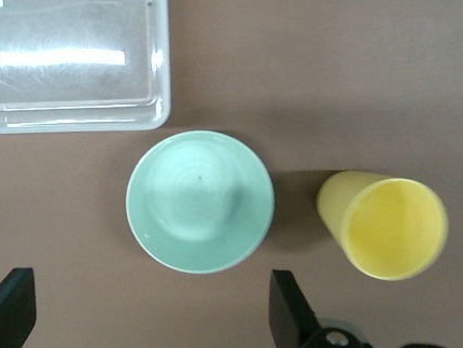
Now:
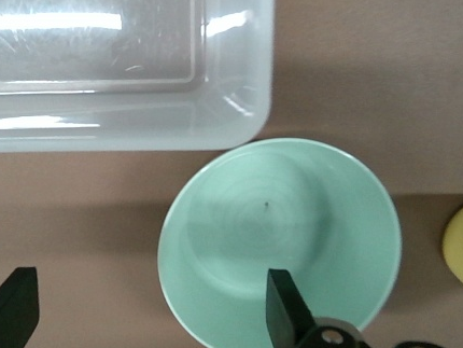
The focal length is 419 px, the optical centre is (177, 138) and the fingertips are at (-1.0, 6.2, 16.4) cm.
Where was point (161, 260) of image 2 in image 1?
[130, 212]
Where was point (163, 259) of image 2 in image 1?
[131, 211]
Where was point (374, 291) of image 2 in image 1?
[258, 232]
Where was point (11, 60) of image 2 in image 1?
[39, 89]
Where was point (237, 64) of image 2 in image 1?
[160, 83]
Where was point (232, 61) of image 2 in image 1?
[159, 83]
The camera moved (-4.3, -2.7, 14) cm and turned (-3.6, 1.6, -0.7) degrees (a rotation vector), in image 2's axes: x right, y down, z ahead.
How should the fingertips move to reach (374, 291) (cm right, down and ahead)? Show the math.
Same point in image 1: (258, 232)
Lens distortion: small
Corrected for the turn = (258, 232) rotated by (3.6, -1.6, 0.7) degrees = (244, 205)
Disparity in x = 244 − 374 = -130 px
Pixels from centre = 244 − 177 = 67 px
Depth = (focal length × move right − pixels from centre × move ahead) / disparity = (419 × (-4.3) − 67 × 14) / (-130) = (-1801.7 − 938) / (-130) = -2739.7 / (-130) = 21.1 cm
Right of the camera = (x − centre x) × depth / focal length = (374 − 177) × 21.1 / 419 = 9.9 cm
Down from the camera = (y − centre y) × depth / focal length = (291 − 138) × 21.1 / 419 = 7.7 cm
From the fingertips = (right, down, depth) − fingertips = (9.9, 7.7, 21.1) − (-1.0, 6.2, 16.4) = (10.9, 1.5, 4.7) cm
Between the fingers? no
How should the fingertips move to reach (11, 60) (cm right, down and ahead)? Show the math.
Same point in image 1: (39, 89)
Lens distortion: small
Corrected for the turn = (39, 89) rotated by (3.6, -1.6, 0.7) degrees = (25, 60)
Disparity in x = 25 − 11 = 14 px
Pixels from centre = 25 − 177 = -152 px
Depth = (focal length × move right − pixels from centre × move ahead) / disparity = (419 × (-4.3) − (-152) × 14) / 14 = (-1801.7 − (-2128)) / 14 = 326.3 / 14 = 23.3 cm
Right of the camera = (x − centre x) × depth / focal length = (11 − 177) × 23.3 / 419 = -9.2 cm
Down from the camera = (y − centre y) × depth / focal length = (60 − 138) × 23.3 / 419 = -4.3 cm
From the fingertips = (right, down, depth) − fingertips = (-9.2, -4.3, 23.3) − (-1.0, 6.2, 16.4) = (-8.2, -10.5, 6.9) cm
Between the fingers? no
